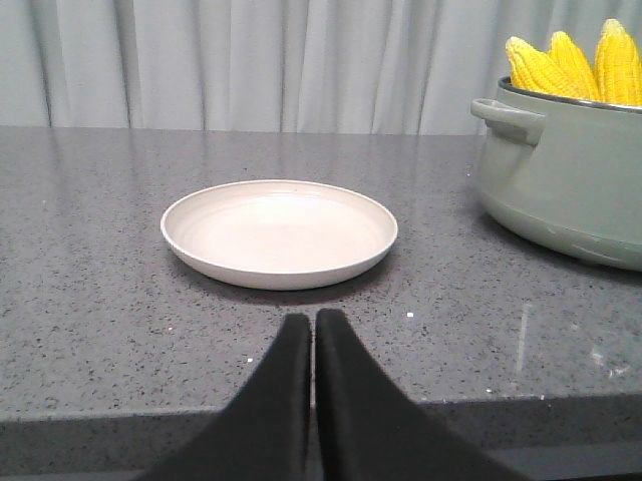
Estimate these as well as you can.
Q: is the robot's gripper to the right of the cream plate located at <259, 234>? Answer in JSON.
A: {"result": true}
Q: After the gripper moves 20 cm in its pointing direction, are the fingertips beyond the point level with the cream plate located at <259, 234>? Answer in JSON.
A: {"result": false}
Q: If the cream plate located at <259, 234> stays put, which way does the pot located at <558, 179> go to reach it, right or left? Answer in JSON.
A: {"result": "left"}
